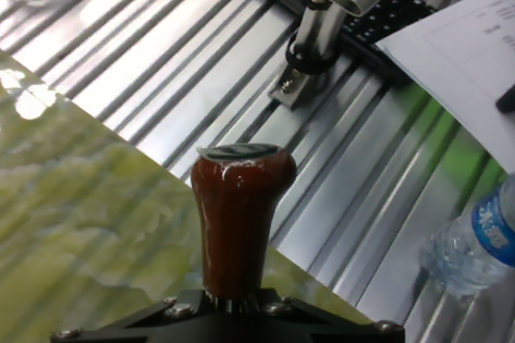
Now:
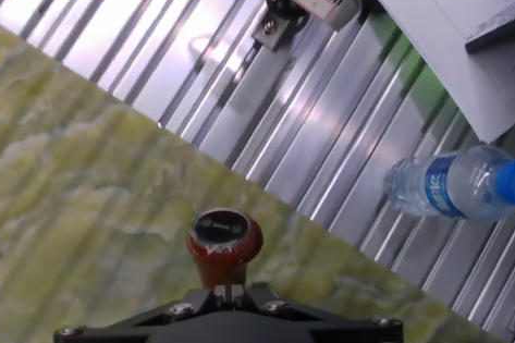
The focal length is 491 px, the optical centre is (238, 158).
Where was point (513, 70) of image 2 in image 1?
out of view
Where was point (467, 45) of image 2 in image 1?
[497, 103]
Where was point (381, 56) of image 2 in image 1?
[404, 127]
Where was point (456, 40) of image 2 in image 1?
[485, 100]
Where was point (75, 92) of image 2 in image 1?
[79, 127]
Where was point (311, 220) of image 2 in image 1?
[334, 293]
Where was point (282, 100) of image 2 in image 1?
[299, 157]
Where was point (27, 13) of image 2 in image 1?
[45, 57]
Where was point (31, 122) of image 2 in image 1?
[23, 152]
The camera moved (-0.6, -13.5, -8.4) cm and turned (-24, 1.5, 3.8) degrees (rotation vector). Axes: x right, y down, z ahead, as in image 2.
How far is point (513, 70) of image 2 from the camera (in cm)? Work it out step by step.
Same point in image 1: out of view, so can't triangulate
Estimated depth ≈ 48.9 cm
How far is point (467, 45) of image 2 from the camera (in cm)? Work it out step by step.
Same point in image 1: (497, 103)
Lens distortion: small
Corrected for the turn = (497, 103) rotated by (24, -1.5, -3.8) degrees = (508, -148)
Parallax in y = -148 − 45 = -193 px
Pixels from centre = -148 − 158 = -306 px
Depth = (focal length × move down − pixels from centre × move ahead) / parallax = (491 × (-13.5) − (-306) × (-8.4)) / (-193) = (-6628.5 − 2570.4) / (-193) = -9198.9 / (-193) = 47.7 cm
